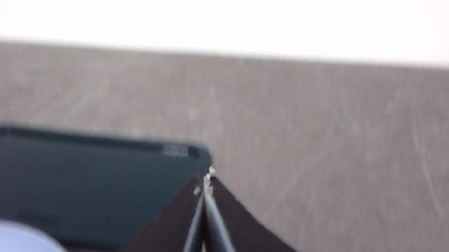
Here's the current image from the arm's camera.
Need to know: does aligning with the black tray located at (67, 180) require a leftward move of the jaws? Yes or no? Yes
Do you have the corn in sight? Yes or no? No
